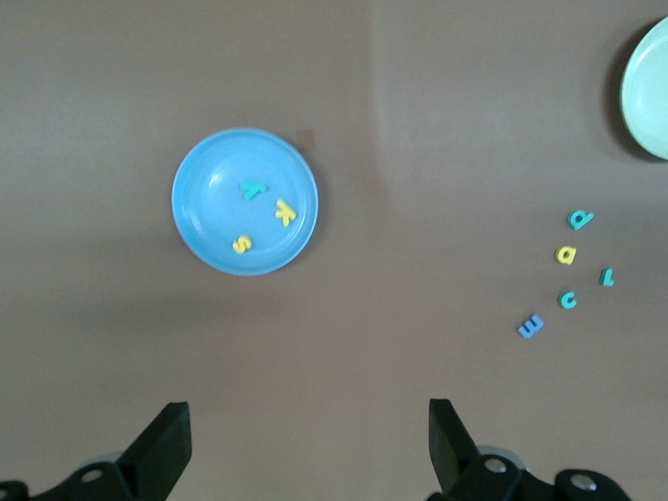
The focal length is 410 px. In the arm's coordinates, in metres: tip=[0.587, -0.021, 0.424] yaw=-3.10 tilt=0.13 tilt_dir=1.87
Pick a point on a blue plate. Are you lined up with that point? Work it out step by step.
Blue plate: at (244, 192)
Spot straight below the gripper: (320, 235)
Gap right in the image ≈ -0.103 m
Gap up in the image ≈ 0.064 m
Image right, in the arm's axes = (cos(yaw), sin(yaw)) = (cos(-3.10), sin(-3.10)) = (-0.999, -0.042)
Image up, in the arm's axes = (-sin(yaw), cos(yaw)) = (0.042, -0.999)
Move = gap right * image right + gap up * image up = -0.103 * (-0.999, -0.042) + 0.064 * (0.042, -0.999) = (0.106, -0.060) m
Target = tip + move = (0.587, -0.021) + (0.106, -0.060) = (0.693, -0.081) m
Length of the move = sqrt(0.106^2 + (-0.060)^2) = 0.122 m
Lined up (within 0.02 m)? 0.122 >= 0.02, so no
